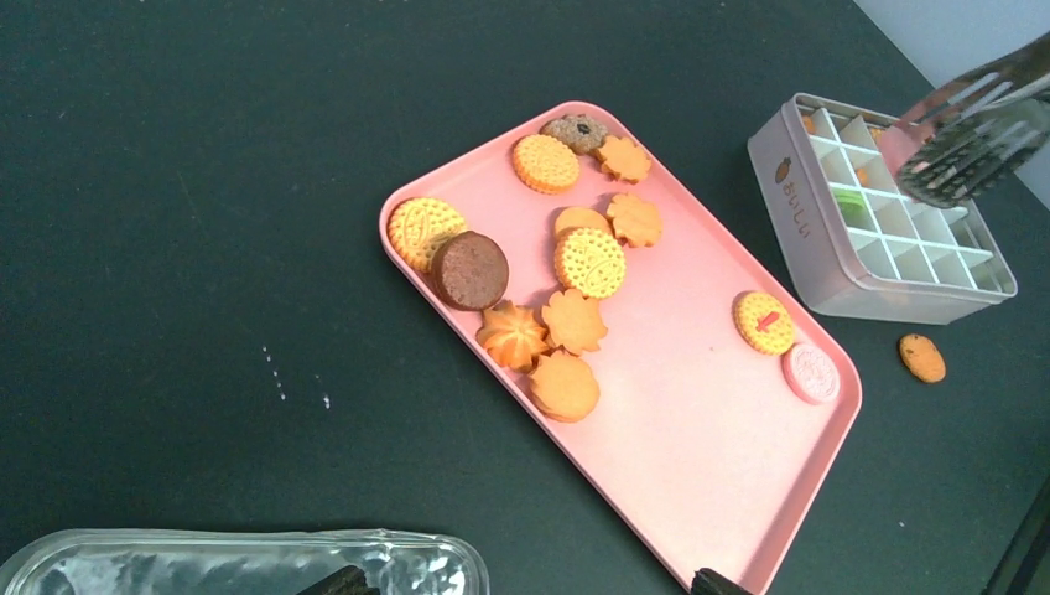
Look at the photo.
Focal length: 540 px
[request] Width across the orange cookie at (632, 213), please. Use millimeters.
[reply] 40 millimeters.
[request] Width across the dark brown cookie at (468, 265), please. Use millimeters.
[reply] 44 millimeters.
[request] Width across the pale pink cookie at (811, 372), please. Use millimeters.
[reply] 45 millimeters.
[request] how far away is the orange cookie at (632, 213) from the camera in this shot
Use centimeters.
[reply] 37.2 centimeters.
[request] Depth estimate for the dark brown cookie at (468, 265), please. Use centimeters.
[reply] 29.6 centimeters.
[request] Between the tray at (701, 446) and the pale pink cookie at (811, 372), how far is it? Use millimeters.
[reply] 112 millimeters.
